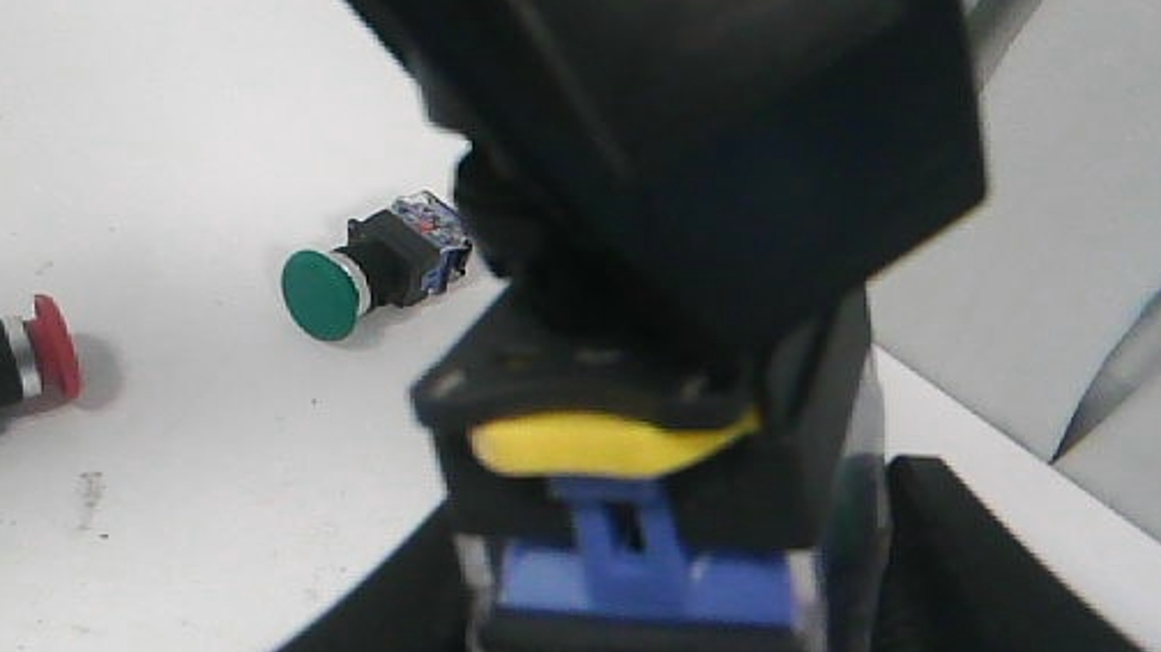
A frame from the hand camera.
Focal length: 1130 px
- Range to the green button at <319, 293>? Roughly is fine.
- In this image, the depth of the green button at <319, 293> is roughly 0.45 m.
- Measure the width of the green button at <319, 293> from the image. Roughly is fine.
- To fit around the green button at <319, 293>, the fingers should spread 0.04 m.
